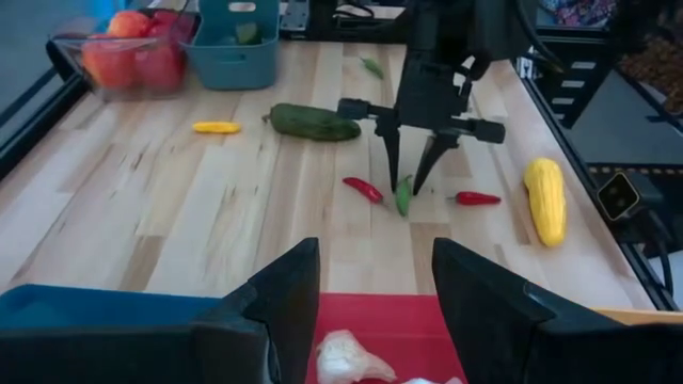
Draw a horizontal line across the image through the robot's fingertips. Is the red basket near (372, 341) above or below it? below
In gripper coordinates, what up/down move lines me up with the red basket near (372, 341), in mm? 164 down
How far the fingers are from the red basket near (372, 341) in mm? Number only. 216
